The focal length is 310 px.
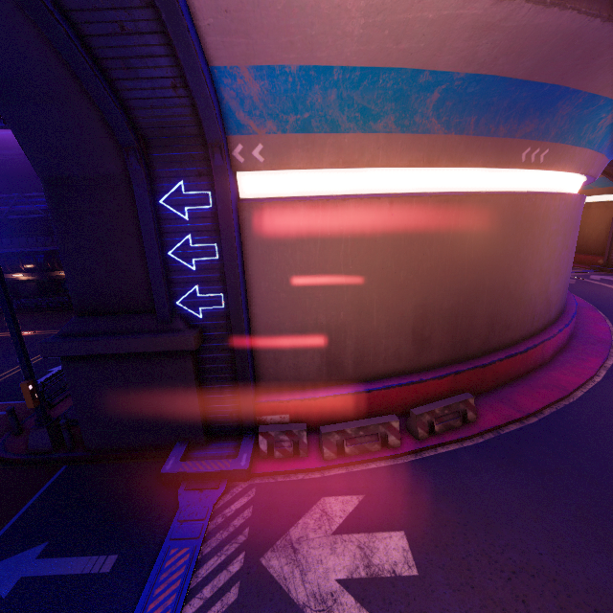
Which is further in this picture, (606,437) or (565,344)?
(565,344)

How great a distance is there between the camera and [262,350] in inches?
404

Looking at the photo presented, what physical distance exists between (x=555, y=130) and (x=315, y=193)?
329 inches

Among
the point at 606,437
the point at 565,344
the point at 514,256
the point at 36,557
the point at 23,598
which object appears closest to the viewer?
the point at 23,598

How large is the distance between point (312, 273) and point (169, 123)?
5.41m

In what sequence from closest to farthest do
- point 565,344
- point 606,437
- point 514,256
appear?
point 606,437 → point 514,256 → point 565,344

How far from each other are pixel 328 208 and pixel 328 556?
28.9 feet

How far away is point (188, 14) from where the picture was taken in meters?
5.45

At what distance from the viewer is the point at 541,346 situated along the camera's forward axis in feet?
45.1

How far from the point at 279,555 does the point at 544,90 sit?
1375 cm

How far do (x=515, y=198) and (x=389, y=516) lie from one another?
11.4 meters

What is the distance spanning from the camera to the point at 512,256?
39.6ft

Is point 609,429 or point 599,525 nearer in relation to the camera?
point 599,525

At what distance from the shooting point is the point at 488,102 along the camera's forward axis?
27.9ft

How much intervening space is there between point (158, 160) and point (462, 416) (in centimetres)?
1205

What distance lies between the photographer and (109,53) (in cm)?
600

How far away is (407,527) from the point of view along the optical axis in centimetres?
726

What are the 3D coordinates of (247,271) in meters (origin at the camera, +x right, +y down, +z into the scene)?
(-1.83, -1.09, 9.54)

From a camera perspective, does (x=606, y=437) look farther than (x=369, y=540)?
Yes

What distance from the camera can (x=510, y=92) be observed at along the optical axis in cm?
835

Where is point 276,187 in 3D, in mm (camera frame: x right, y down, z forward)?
(-911, -3599, 9250)

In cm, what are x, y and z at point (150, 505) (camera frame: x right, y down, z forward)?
(-414, 529, 816)

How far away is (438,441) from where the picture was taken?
9.79 metres
